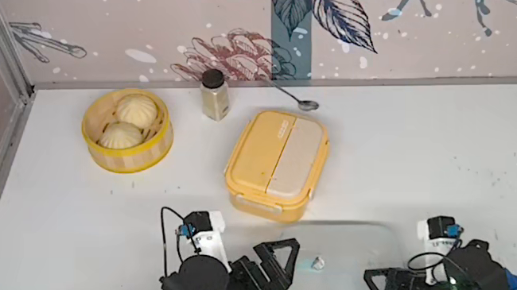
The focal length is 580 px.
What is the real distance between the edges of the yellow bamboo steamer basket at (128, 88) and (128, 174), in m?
0.172
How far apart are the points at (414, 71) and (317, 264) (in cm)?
58.3
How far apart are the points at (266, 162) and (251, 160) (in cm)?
2.7
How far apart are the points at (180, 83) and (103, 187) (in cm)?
31.0
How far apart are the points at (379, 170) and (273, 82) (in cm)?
32.0
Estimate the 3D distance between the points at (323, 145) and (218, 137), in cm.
22.7
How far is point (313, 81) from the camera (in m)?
1.281
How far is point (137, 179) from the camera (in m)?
1.086
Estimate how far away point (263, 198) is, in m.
0.965
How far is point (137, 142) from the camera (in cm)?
107.2
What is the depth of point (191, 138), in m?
1.175
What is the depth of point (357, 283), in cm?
93.4
